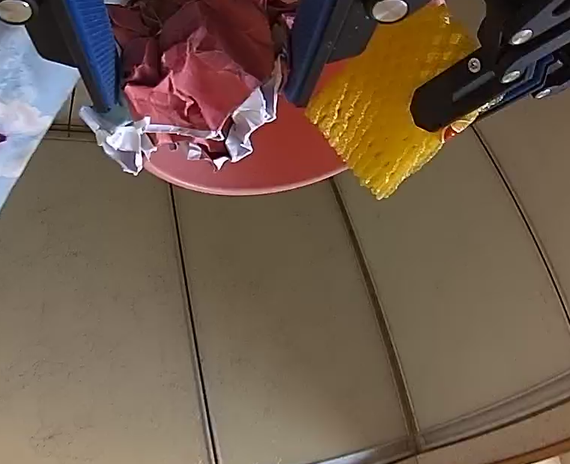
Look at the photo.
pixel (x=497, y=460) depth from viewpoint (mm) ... 593
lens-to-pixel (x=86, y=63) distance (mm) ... 89
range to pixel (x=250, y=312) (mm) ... 767
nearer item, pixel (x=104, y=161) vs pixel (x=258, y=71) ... pixel (x=258, y=71)
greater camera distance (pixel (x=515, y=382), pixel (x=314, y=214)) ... pixel (x=314, y=214)
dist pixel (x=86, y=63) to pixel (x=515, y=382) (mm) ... 702
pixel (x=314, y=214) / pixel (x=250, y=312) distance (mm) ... 285
